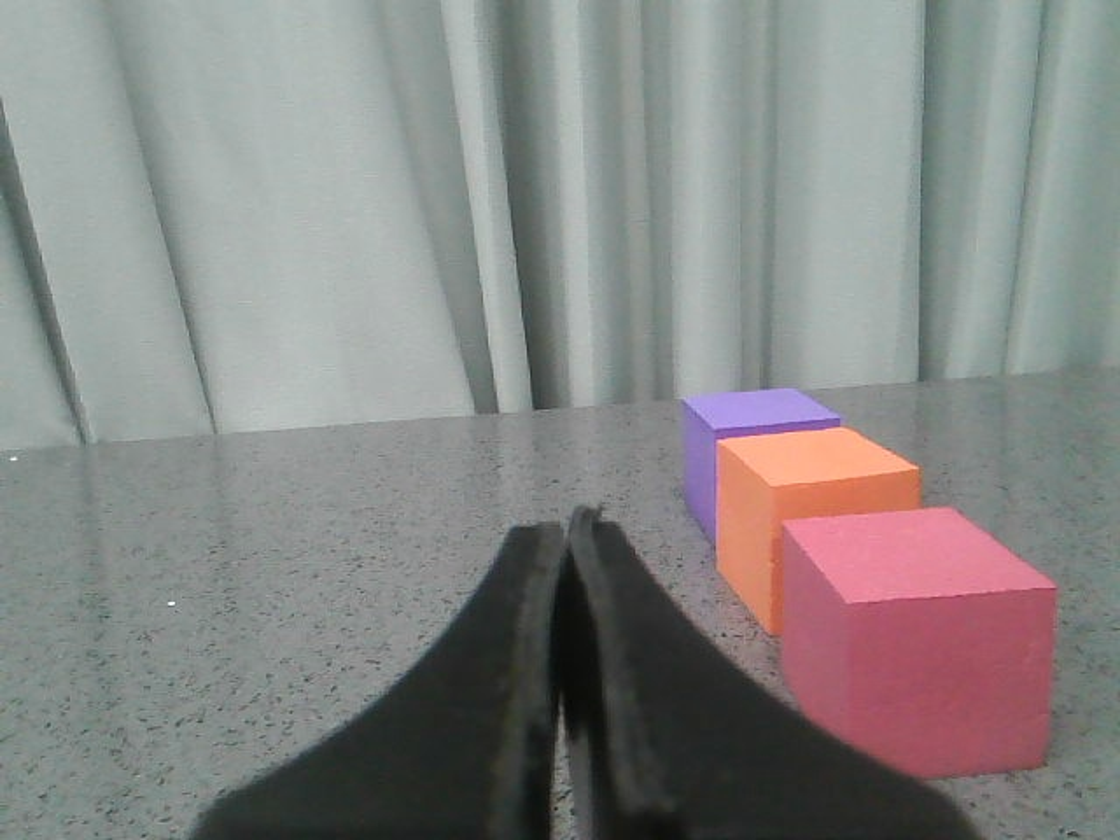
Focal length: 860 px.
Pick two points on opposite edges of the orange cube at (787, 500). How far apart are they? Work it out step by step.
Real size ≈ 8.2 cm
Edge pixels: (718, 564), (860, 435)
Apparent size = sqrt((860 - 718)^2 + (564 - 435)^2) = 192 px
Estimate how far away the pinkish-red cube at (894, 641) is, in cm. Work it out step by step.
Real size ≈ 8.1 cm
Edge pixels: (783, 639), (1052, 644)
Apparent size = sqrt((1052 - 783)^2 + (644 - 639)^2) = 269 px
Distance from the camera = focal length * real size / apparent size = 860 * 8.1 / 269 = 25.9 cm
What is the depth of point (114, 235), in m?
0.61
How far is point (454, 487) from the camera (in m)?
0.51
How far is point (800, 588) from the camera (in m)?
0.28
